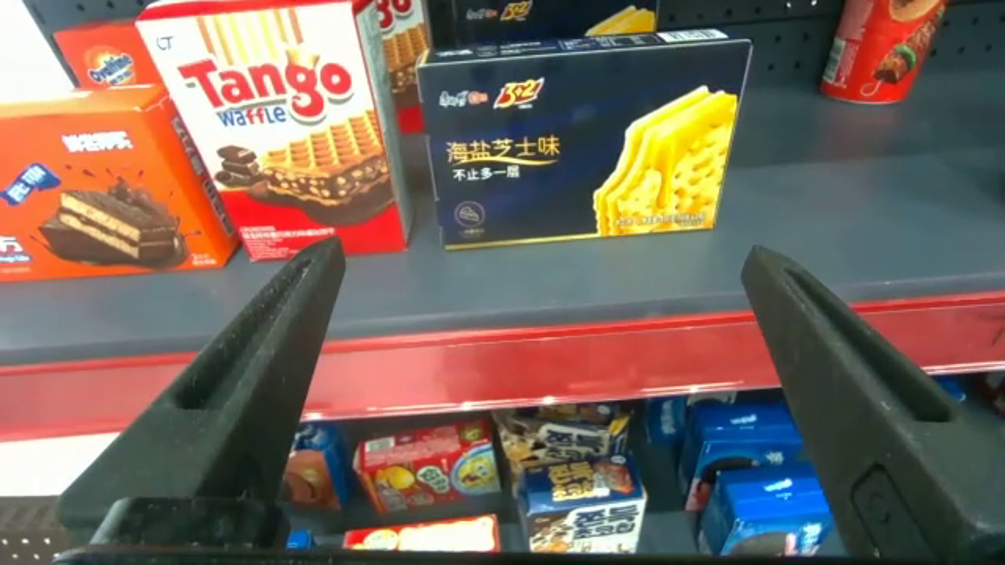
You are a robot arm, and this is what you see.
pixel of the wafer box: (270, 126)
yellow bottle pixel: not in this picture
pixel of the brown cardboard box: no brown cardboard box visible
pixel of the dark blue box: (584, 142)
